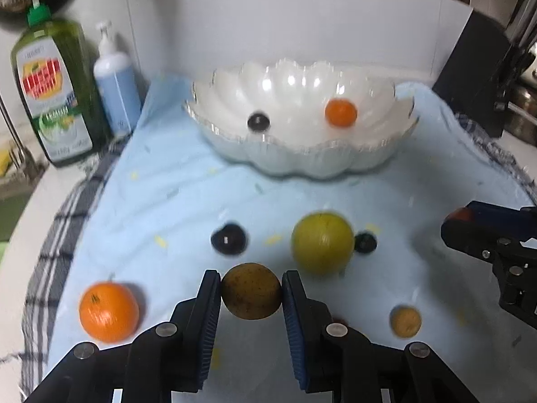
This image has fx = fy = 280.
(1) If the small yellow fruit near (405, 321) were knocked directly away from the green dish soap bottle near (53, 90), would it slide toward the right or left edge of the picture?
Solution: Right.
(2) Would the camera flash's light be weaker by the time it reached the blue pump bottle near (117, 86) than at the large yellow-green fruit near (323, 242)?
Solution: Yes.
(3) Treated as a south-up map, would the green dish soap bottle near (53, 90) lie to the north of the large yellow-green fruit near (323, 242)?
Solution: No.
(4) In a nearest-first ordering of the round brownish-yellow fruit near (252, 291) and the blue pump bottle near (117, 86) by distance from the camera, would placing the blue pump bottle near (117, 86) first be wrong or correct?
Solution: Wrong.
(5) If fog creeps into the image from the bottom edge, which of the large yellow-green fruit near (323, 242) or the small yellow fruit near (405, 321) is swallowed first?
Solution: The small yellow fruit.
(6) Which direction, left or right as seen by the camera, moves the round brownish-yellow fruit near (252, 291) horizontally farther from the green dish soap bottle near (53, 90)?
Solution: Right.
